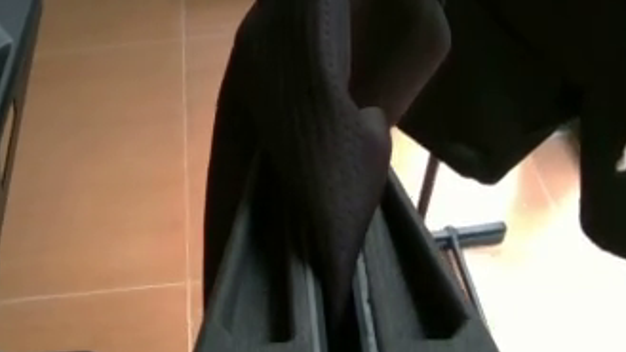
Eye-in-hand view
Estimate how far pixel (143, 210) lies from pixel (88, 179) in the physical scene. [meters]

0.172 m.

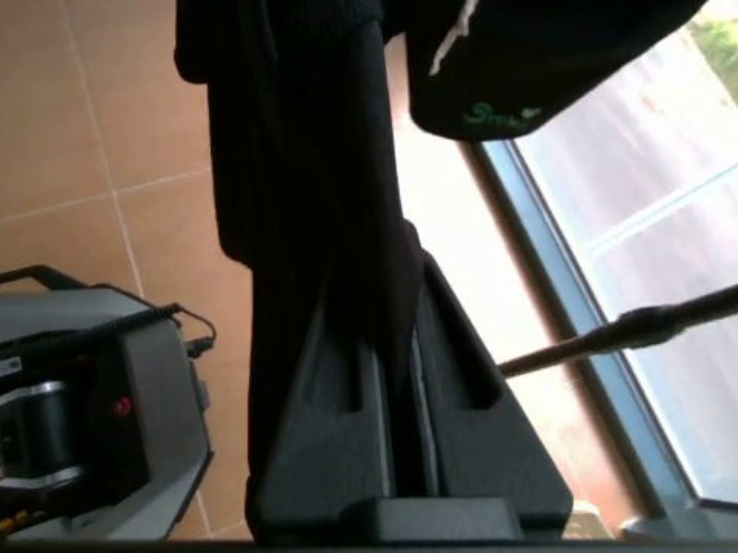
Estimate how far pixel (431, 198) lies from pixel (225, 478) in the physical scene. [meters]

0.828 m.

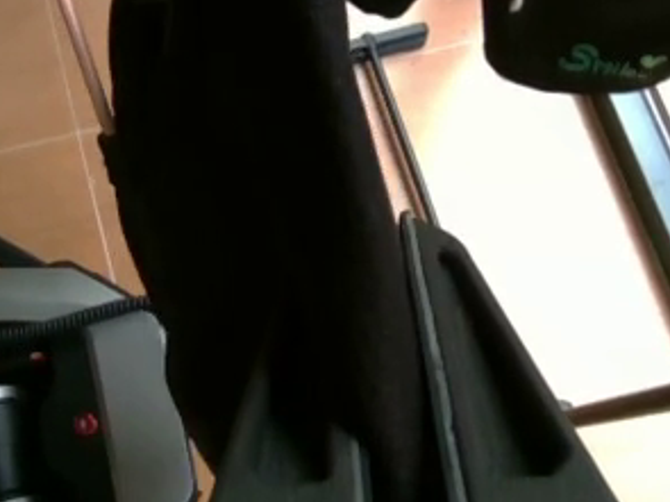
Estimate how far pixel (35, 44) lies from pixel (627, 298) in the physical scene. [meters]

1.150 m.

